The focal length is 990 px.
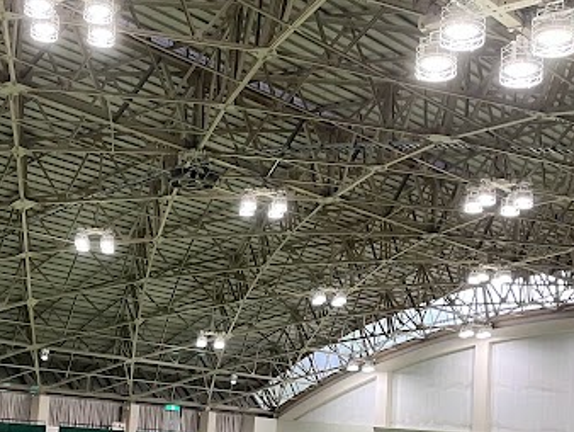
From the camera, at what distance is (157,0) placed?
21476 mm

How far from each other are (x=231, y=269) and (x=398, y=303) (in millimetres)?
19783

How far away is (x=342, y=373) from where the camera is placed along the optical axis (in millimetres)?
72432

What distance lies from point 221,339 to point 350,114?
2533 cm

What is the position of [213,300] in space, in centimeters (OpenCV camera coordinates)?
(-418, 476, 5570)

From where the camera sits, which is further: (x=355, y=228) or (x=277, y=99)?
(x=355, y=228)

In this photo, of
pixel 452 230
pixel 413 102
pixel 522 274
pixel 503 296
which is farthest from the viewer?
pixel 503 296

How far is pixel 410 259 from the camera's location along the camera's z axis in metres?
46.0

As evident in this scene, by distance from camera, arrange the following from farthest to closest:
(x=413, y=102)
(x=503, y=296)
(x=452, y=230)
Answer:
1. (x=503, y=296)
2. (x=452, y=230)
3. (x=413, y=102)

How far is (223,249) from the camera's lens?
50.9 m

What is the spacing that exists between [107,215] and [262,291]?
13738 mm

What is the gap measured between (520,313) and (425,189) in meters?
25.0

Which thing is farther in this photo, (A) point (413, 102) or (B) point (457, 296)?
(B) point (457, 296)

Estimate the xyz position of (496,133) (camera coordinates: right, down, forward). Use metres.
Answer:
(6.29, -2.46, 31.57)

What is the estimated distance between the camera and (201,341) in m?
54.7

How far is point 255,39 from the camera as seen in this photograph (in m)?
25.1

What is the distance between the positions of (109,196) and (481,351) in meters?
37.2

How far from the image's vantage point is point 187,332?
63.2 meters

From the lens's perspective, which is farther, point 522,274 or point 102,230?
point 522,274

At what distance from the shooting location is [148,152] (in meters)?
30.4

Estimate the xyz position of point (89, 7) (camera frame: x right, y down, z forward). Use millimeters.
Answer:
(-3338, -3507, 16633)

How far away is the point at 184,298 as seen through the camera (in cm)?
5663

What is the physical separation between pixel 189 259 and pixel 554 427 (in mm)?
24832
